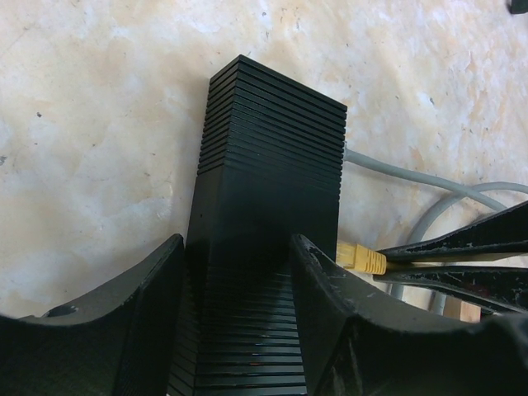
Q: Would lifting the yellow plug straight up in the picture leave it on the right side of the image?
A: Yes
Q: To put the yellow plug at the image centre by turning the camera, should the camera turn right or left?
A: Right
